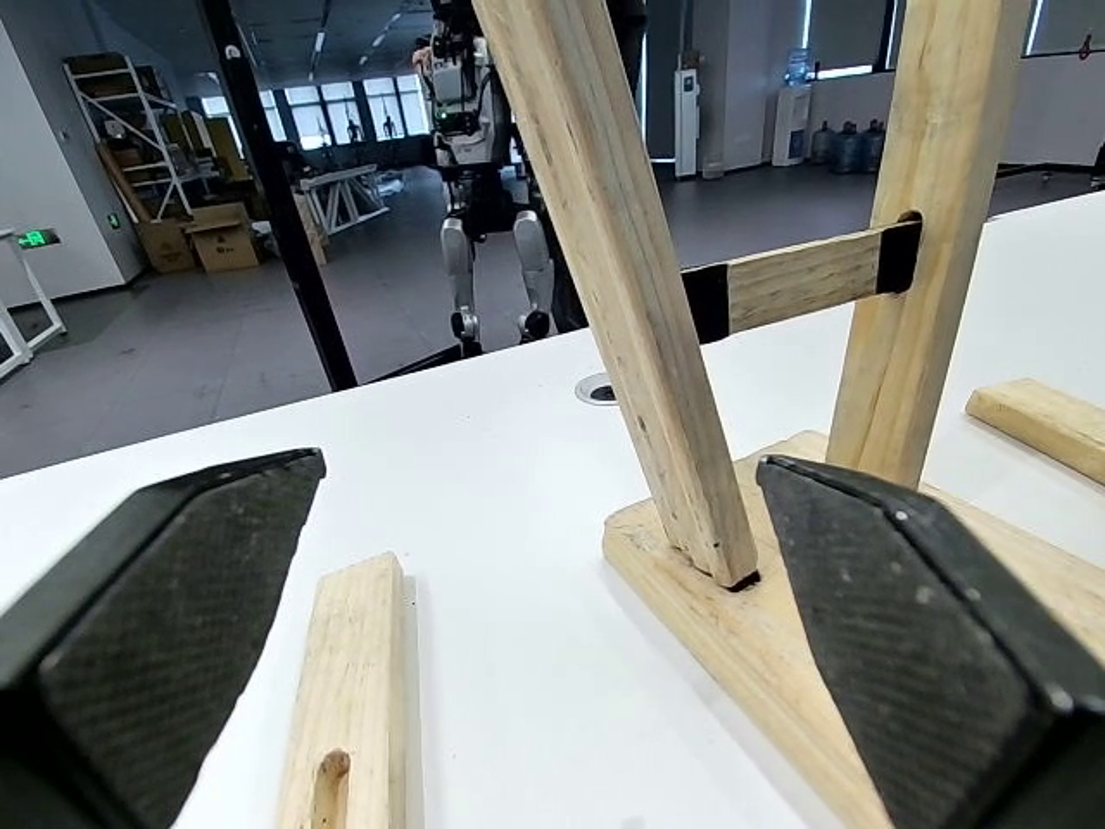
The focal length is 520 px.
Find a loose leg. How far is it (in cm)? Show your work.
Pixel: (356, 689)
Endpoints: (297, 690), (416, 690)
Apparent size = 416 − 297 = 119 px
Real size ≈ 4.4 cm
Distance = focal length × real size / apparent size = 520 × 4.4 / 119 = 19.2 cm
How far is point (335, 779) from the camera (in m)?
0.170
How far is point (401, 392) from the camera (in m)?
0.455
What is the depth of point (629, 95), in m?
0.138
